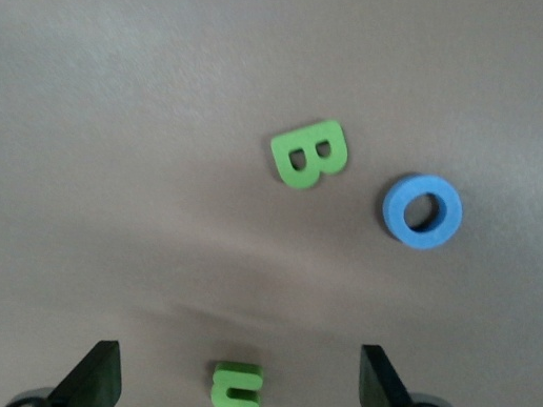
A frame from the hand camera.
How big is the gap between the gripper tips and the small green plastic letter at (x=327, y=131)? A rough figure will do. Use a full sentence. Measured from the fingertips, the small green plastic letter at (x=327, y=131) is 10 cm away.
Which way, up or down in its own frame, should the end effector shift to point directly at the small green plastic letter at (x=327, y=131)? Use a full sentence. To aim directly at the small green plastic letter at (x=327, y=131), the end effector must shift, in its own frame, up.
